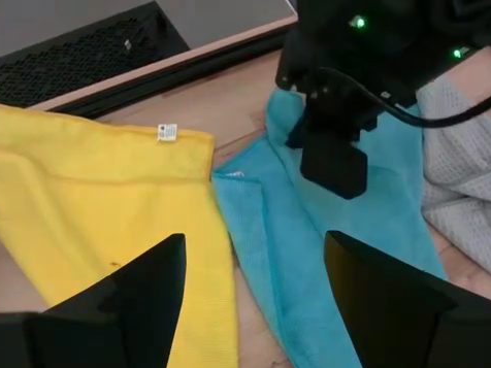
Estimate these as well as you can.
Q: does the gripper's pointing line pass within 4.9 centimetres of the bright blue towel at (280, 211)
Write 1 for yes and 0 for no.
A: 0
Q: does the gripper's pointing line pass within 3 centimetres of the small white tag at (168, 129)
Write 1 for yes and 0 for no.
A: 0
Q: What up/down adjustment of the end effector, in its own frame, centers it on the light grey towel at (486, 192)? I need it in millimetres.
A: Down by 80 millimetres
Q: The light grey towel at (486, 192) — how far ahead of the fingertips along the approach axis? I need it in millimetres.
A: Approx. 266 millimetres
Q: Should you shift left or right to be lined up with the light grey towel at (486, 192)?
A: Right
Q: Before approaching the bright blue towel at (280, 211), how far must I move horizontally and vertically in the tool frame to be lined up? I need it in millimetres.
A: Right by 53 millimetres, down by 96 millimetres
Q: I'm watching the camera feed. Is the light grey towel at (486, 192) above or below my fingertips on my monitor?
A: Above
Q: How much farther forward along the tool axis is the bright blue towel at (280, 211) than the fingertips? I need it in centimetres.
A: Approx. 24.6 centimetres
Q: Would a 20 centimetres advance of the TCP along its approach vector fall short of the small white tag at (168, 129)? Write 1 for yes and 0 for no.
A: 1
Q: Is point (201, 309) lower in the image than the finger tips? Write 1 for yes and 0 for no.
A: 1
